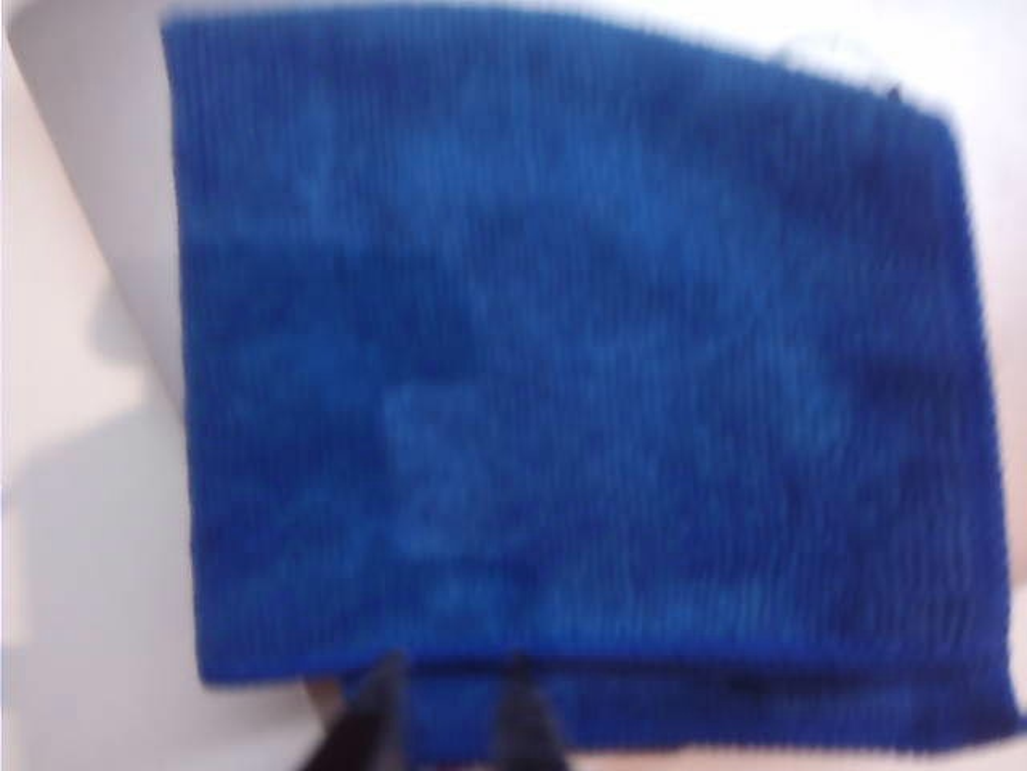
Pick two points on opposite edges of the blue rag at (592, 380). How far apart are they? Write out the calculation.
Actual size ≈ 14.5 cm
Edges: (186, 403), (985, 359)
Size in pixels = √((985 - 186)² + (403 - 359)²) = 800 px
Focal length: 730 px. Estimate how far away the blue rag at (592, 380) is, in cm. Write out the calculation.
Distance from the camera = focal length · actual size / size in pixels = 730 · 14.5 / 800 = 13.2 cm
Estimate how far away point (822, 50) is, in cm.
17.5
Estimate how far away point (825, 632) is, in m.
0.129
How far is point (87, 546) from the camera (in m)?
0.184
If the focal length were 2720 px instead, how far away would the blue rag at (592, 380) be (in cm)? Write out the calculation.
Distance from the camera = focal length · actual size / size in pixels = 2720 · 14.5 / 800 = 49.3 cm
